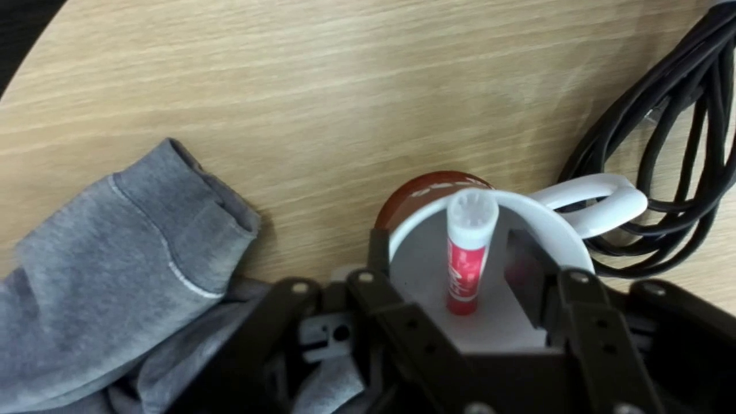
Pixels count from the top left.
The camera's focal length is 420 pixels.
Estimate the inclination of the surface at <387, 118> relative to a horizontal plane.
0°
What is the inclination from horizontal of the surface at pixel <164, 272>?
23°
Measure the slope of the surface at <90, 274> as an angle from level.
18°
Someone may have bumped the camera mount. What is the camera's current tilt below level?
80°
